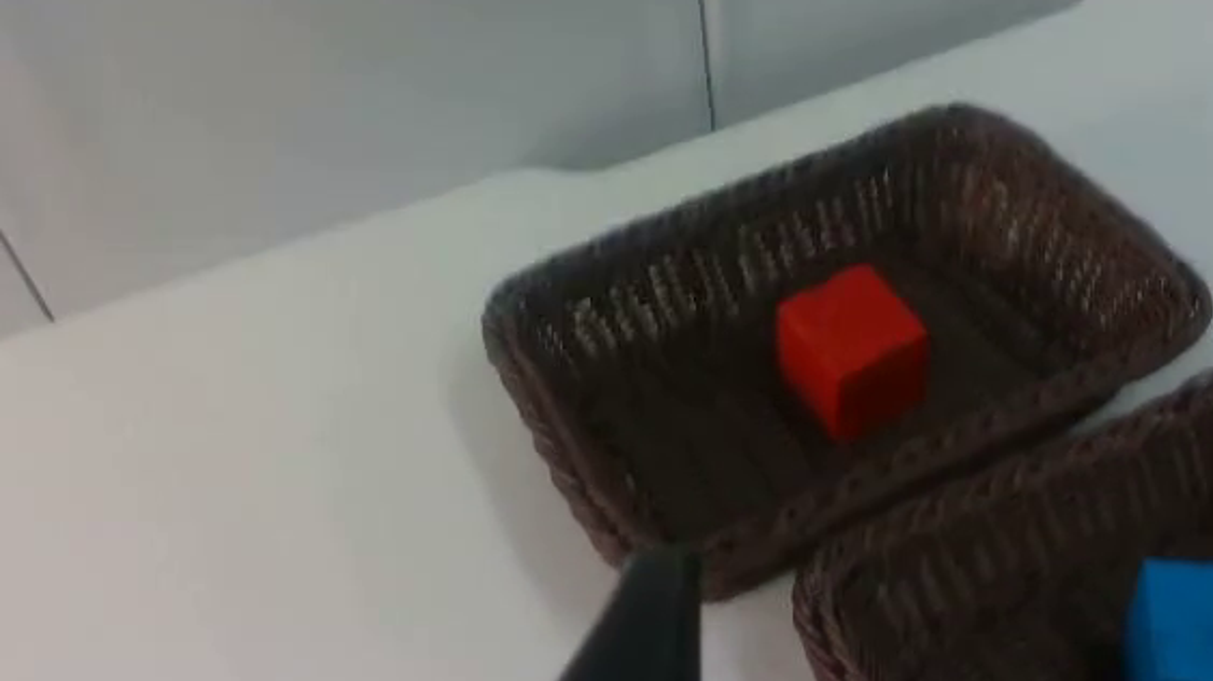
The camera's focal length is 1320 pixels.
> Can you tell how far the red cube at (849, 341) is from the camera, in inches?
I'd estimate 22.7 in.
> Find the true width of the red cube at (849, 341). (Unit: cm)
Maybe 6.6 cm.
